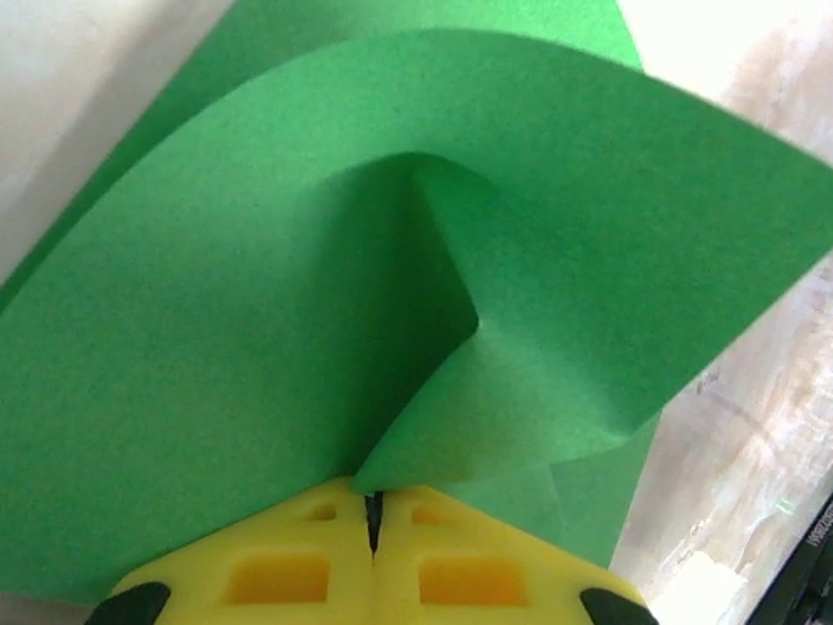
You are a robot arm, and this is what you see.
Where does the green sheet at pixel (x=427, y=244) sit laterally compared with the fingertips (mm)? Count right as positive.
+6
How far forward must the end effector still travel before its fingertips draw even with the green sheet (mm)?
5
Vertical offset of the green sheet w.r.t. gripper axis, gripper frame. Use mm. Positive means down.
-40
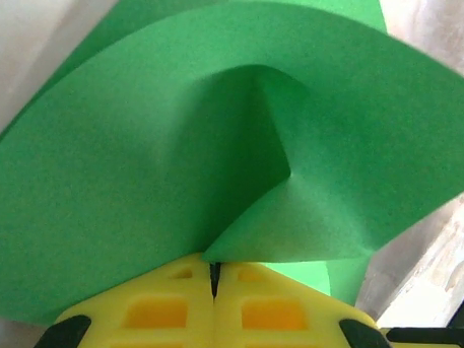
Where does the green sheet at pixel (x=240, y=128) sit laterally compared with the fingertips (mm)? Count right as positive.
+5
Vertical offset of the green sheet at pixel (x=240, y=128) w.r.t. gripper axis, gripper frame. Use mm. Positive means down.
-36
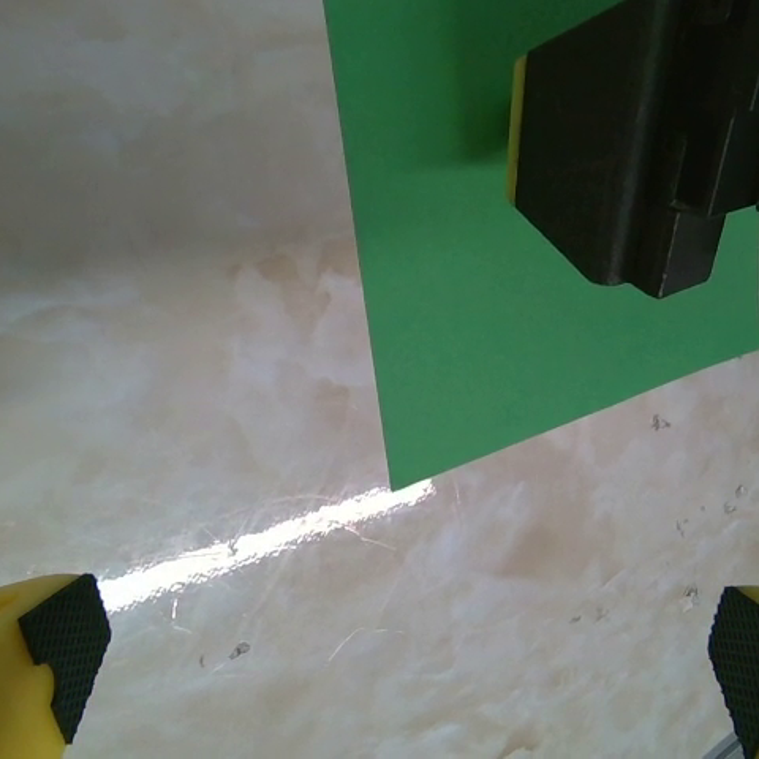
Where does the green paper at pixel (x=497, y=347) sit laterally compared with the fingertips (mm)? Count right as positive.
+28
